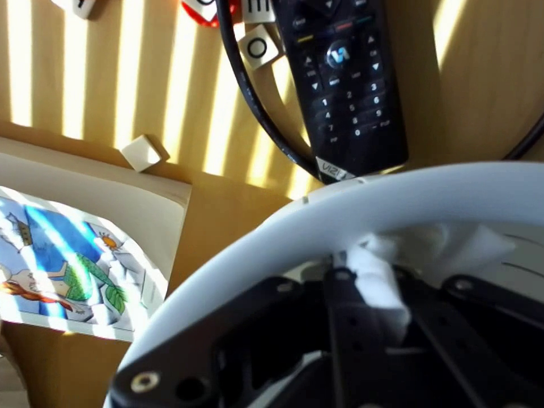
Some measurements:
1. Compute the depth of the black remote at (355,96) in camera coordinates. Report lengths in centimetres. Format: JSON
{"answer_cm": 22.9}
2. What depth would a depth sensor at the camera report for pixel (321,22) in centimetres? Format: JSON
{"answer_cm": 21.3}
3. Between pixel (298,23) and pixel (224,116), what's closest to the camera? Format: JSON
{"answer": "pixel (298,23)"}
4. Is pixel (24,283) further away from the camera than pixel (362,40)? Format: JSON
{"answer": true}
5. Based on this photo, what's the distance between the black remote at (355,96) and pixel (224,116) in centimetres? Format: JSON
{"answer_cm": 8.0}
6. Judge whether pixel (258,169) lies more than 13 cm away from the camera. Format: JSON
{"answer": true}
